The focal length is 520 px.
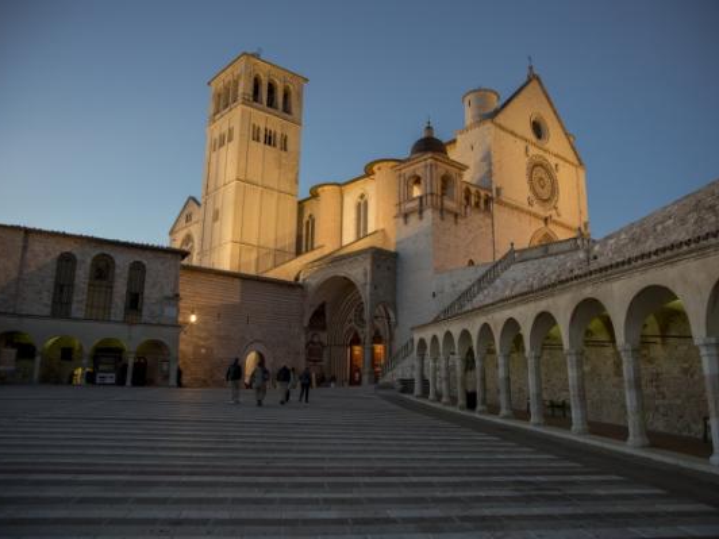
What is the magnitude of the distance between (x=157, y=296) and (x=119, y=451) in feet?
66.5

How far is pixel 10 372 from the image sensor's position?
22.9 metres

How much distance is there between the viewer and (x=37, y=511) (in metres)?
4.48

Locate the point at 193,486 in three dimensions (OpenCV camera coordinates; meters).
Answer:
(-1.73, 2.27, 5.50)

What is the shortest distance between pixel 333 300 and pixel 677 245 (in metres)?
28.3

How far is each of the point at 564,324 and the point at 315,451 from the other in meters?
6.70

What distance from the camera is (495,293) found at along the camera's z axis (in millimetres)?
21448

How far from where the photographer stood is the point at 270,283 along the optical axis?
3283cm

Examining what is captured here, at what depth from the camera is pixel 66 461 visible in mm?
6453

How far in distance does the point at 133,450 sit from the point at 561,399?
14496 millimetres

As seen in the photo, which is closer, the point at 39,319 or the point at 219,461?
the point at 219,461

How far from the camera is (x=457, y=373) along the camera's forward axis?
727 inches

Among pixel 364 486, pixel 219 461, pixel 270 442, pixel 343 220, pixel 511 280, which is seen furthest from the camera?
pixel 343 220

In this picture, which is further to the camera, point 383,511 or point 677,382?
point 677,382

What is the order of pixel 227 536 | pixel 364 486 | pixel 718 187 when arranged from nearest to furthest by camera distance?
pixel 227 536 → pixel 364 486 → pixel 718 187

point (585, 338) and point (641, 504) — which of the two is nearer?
point (641, 504)

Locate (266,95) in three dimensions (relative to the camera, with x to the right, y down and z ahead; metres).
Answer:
(-8.61, -16.25, 48.94)

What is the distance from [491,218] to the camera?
3295 centimetres

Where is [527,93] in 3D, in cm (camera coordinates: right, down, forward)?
(1207, -1261, 3735)

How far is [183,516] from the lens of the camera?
451cm

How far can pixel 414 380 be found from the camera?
981 inches

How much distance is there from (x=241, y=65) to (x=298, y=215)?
14.4 metres

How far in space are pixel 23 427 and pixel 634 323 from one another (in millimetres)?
11112
